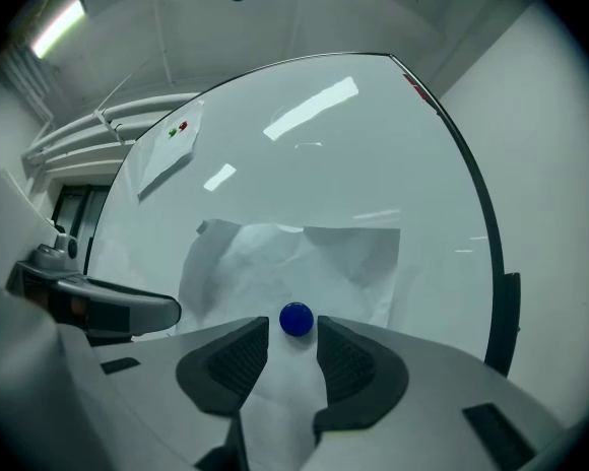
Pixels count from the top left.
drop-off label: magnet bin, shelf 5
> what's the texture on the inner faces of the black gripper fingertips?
fine ridges
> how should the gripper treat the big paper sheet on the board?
gently, so it doesn't tear
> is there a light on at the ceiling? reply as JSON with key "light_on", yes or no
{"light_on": "yes"}
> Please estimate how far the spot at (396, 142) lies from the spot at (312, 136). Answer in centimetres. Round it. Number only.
11
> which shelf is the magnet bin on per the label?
The magnet bin is on shelf 5.
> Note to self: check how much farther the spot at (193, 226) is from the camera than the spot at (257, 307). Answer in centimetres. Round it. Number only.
6
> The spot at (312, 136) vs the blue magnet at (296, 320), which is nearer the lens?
blue magnet at (296, 320)
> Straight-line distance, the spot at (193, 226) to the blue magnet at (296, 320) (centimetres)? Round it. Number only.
18
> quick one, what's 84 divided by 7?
12
